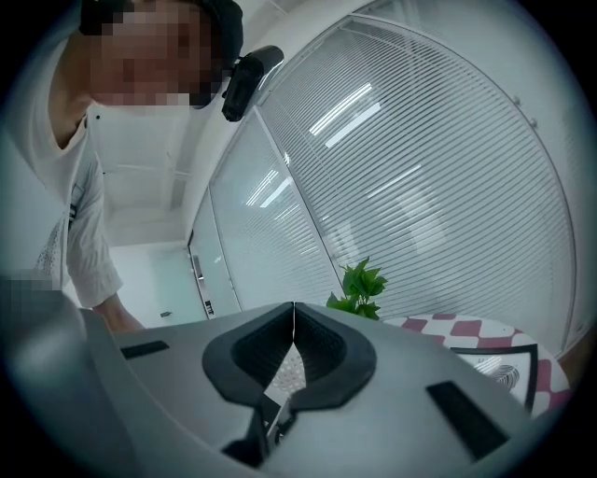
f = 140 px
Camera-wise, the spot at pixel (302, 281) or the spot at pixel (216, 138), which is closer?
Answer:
Going with the spot at pixel (302, 281).
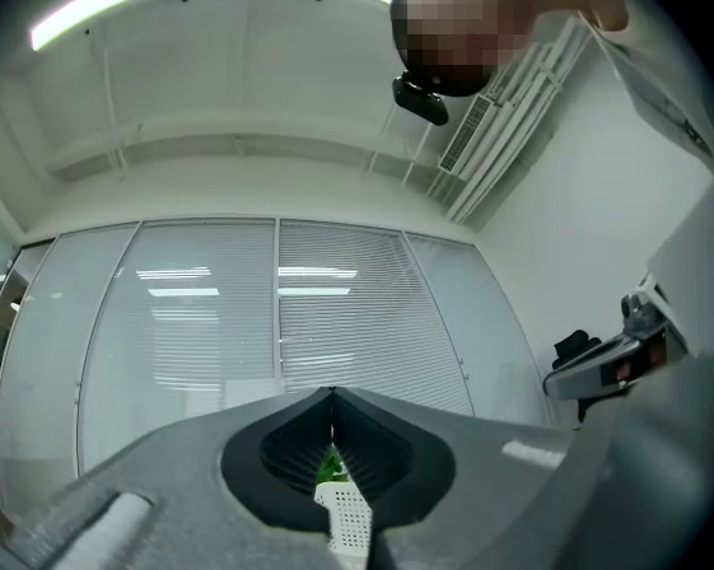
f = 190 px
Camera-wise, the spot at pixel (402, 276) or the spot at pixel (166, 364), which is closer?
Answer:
Going with the spot at pixel (166, 364).
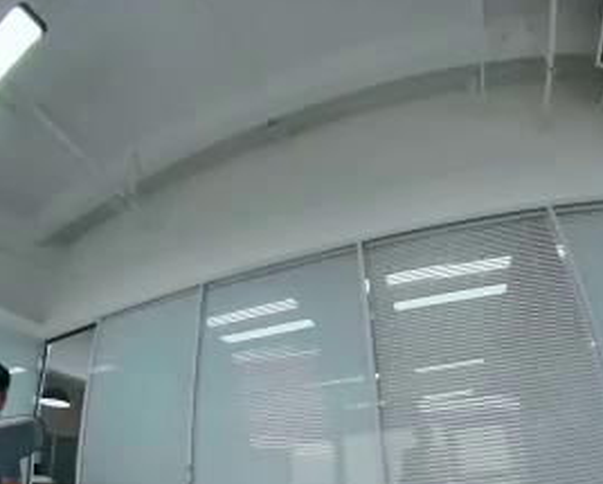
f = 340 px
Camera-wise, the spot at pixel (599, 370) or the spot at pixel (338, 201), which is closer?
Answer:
Going with the spot at pixel (599, 370).
